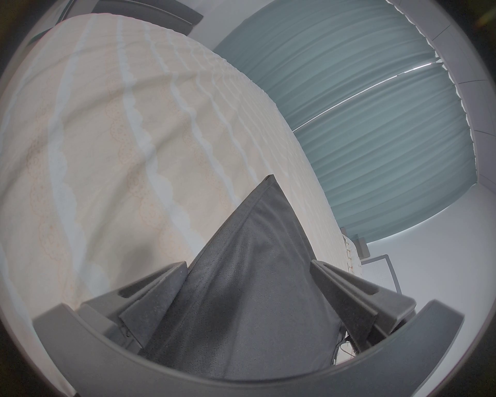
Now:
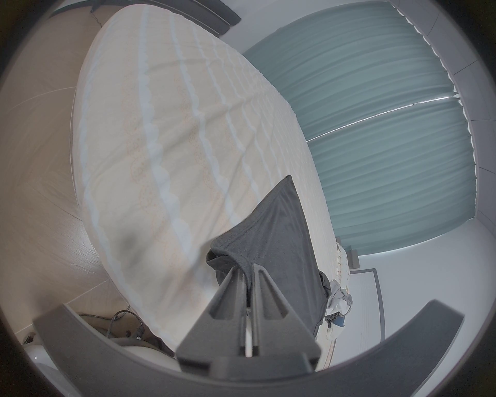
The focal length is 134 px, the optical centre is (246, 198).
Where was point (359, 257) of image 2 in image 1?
[368, 244]
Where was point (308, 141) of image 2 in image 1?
[294, 130]
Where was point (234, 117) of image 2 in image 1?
[147, 100]
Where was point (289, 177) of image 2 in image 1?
[271, 177]
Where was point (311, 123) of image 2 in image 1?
[295, 110]
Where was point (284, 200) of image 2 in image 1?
[263, 221]
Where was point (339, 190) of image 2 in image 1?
[337, 178]
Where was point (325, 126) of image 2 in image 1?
[311, 111]
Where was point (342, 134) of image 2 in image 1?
[331, 117]
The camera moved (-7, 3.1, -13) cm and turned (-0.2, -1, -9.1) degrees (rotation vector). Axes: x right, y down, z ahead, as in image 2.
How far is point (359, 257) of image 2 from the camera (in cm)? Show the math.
In image 1: (368, 244)
Lens distortion: too large to triangulate
Depth ≈ 151.8 cm
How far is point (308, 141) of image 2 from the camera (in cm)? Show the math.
In image 1: (294, 130)
Lens distortion: too large to triangulate
Depth ≈ 145.1 cm
